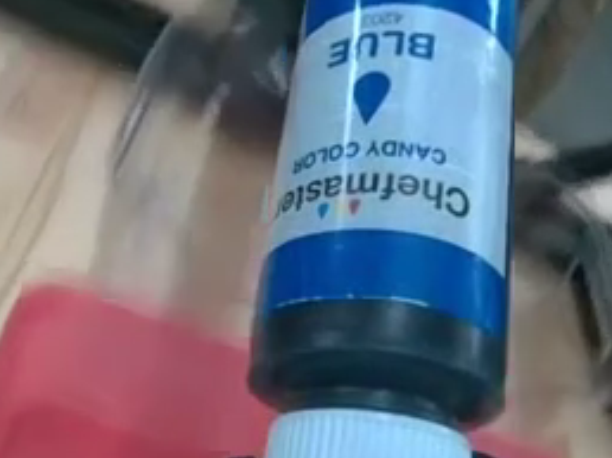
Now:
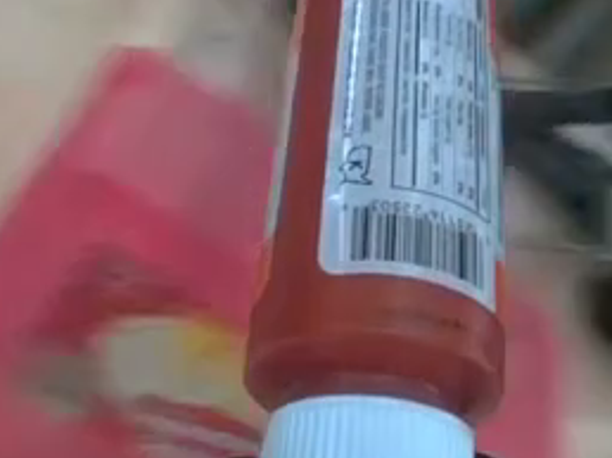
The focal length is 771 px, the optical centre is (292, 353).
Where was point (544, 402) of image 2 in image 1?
out of view
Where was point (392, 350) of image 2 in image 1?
moved
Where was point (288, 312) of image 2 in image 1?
moved
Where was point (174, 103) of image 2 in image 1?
[105, 328]
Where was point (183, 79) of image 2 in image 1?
[109, 305]
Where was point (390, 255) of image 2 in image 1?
moved
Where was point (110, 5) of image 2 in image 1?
[36, 189]
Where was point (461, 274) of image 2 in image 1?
moved
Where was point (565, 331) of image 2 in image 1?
[583, 424]
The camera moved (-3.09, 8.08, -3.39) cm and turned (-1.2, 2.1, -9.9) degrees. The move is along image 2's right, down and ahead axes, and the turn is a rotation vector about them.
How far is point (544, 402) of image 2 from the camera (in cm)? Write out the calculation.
Same point in image 1: out of view, so can't triangulate
Depth by eye ≈ 36.8 cm
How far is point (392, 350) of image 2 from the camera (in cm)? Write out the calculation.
Same point in image 1: it moved, so can't triangulate
Depth by eye ≈ 9.7 cm
